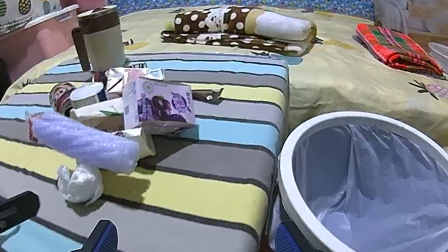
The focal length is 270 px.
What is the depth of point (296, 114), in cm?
59.7
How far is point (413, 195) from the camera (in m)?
0.26
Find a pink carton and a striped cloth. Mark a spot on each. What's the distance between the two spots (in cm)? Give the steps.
Pink carton: at (160, 107), depth ≈ 26.9 cm
Striped cloth: at (189, 213), depth ≈ 22.5 cm
Difference in the image plane ≈ 10.3 cm
Depth difference = 26.9 - 22.5 = 4.4 cm
Distance = √(difference in the image plane² + depth difference²) = √(10.3² + 4.4²) = 11.2 cm
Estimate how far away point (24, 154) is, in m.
0.32
